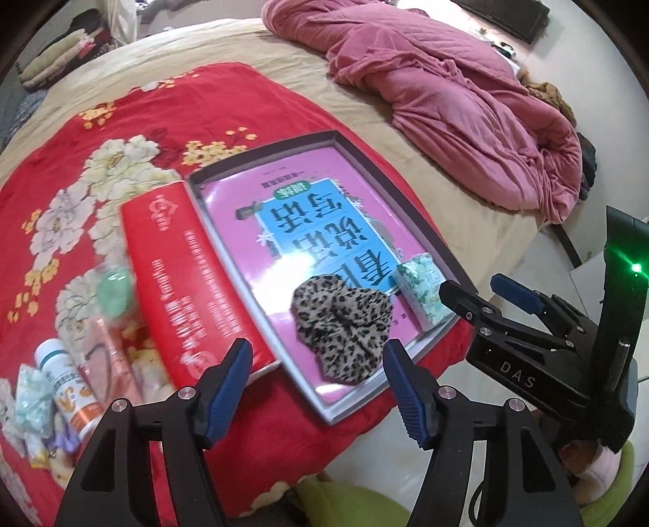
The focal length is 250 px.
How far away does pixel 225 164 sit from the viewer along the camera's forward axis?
27.0cm

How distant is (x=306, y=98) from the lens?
1.412 ft

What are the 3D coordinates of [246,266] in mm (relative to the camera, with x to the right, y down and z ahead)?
(-76, -12, 249)

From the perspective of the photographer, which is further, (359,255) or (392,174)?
(392,174)

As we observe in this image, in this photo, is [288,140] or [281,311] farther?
[288,140]

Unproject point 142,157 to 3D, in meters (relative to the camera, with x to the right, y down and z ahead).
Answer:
(-0.276, -0.186, 0.282)

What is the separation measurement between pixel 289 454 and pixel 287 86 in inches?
25.51

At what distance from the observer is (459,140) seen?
0.34 m

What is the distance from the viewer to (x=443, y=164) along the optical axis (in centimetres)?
38.2

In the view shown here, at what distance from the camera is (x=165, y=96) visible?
0.34m

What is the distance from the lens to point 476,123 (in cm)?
33.0

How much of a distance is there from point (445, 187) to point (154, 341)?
0.46 m

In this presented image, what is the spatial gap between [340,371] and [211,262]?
138 mm

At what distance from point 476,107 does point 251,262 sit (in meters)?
0.49

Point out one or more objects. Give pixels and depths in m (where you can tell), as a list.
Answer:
- orange tube (109, 357)
- white bottle (67, 381)
- bed (316, 77): 0.494 m
- shallow tray (429, 239): 0.288 m
- red box (190, 292): 0.149 m
- red floral blanket (134, 121): 0.307 m

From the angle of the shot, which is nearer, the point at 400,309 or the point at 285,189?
the point at 400,309

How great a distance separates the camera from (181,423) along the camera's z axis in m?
0.06

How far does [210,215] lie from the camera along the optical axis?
26.1 centimetres
